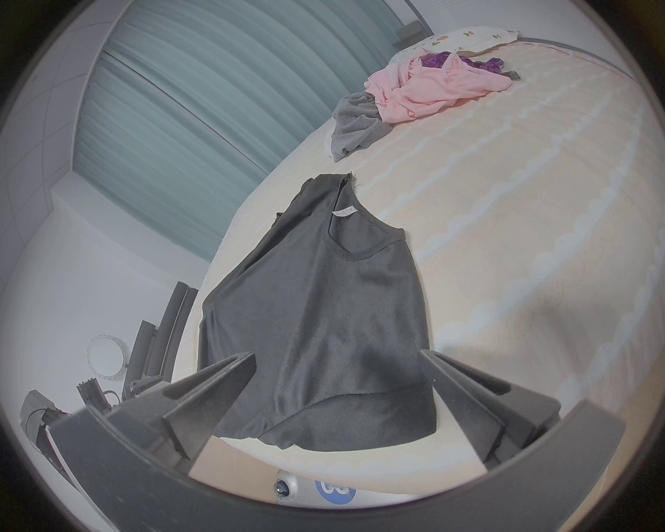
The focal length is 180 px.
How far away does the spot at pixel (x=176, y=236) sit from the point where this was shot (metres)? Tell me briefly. The spot at pixel (x=176, y=236) sits 1.892m from the camera.
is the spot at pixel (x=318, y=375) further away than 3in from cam yes
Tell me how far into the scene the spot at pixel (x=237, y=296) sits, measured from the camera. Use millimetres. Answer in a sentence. Seen from the camera, the spot at pixel (x=237, y=296) lies at a depth of 389mm.
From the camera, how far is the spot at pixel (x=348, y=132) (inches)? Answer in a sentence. The distance between the lens and the spot at pixel (x=348, y=132) is 13.6in.
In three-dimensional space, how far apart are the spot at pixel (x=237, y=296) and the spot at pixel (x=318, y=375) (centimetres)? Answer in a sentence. The vector from the spot at pixel (x=237, y=296) to the spot at pixel (x=318, y=375) has a length of 32.0cm.
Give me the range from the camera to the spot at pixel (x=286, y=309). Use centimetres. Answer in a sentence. The spot at pixel (x=286, y=309) lies at roughly 23.8cm from the camera.
